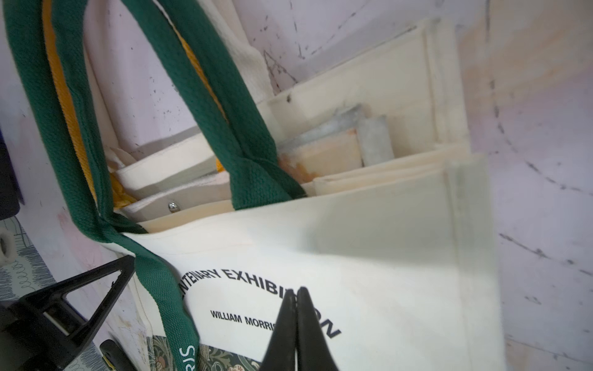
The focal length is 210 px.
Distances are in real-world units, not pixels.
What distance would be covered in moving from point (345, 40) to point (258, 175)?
75 millimetres

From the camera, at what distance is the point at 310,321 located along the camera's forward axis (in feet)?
0.239

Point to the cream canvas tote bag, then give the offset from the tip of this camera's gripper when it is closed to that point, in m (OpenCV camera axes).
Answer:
[385,250], offset (0.041, -0.021, -0.001)

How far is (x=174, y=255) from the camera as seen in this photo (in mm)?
161

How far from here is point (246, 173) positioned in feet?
0.313

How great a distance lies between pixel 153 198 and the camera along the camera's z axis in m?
0.172

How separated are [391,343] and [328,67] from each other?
14.2 cm

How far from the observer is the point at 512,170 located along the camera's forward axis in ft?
0.300

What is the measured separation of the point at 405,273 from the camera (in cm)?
9.5

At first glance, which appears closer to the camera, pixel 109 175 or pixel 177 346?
pixel 109 175

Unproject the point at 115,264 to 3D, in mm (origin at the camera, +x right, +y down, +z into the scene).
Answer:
(-195, 85, 226)

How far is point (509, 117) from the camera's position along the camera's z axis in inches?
3.43

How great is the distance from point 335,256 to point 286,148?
57 millimetres

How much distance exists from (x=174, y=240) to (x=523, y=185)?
195mm

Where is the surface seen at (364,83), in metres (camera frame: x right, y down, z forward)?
(0.032, -0.042, 0.095)

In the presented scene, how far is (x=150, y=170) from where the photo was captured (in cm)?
17.5

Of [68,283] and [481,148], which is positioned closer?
[481,148]

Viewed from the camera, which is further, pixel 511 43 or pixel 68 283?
pixel 68 283
